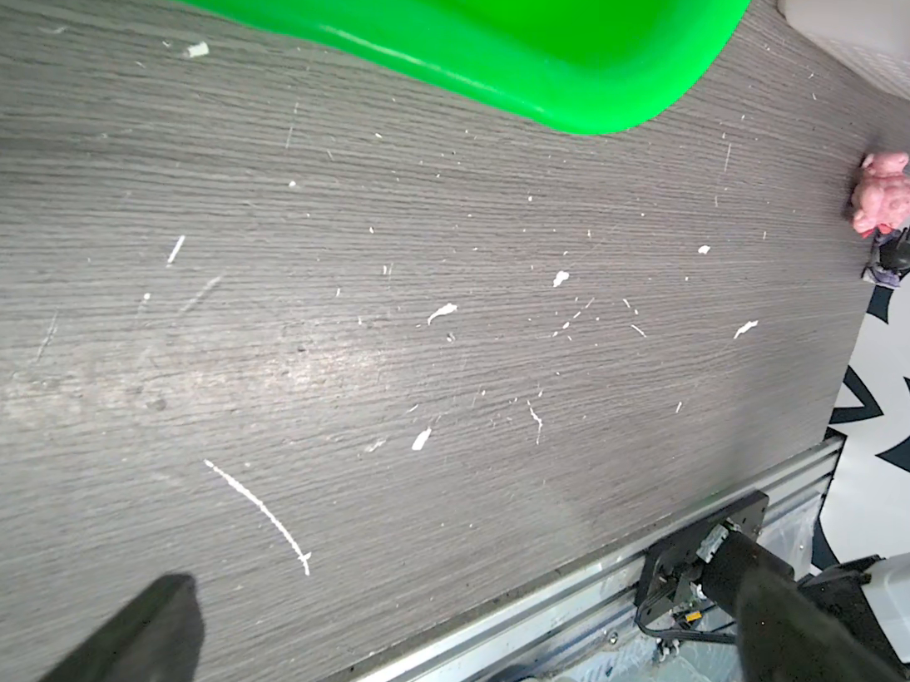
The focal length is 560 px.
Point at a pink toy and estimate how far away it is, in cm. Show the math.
Location: (886, 193)
Endpoints: (888, 153), (891, 230)
Apparent size = sqrt((891 - 888)**2 + (230 - 153)**2) = 77 px
Physical size ~ 6.2 cm
Depth = focal length * physical size / apparent size = 560 * 6.2 / 77 = 45.1 cm
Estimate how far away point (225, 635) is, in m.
0.23
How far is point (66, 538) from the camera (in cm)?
18.2
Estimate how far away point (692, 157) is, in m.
0.33
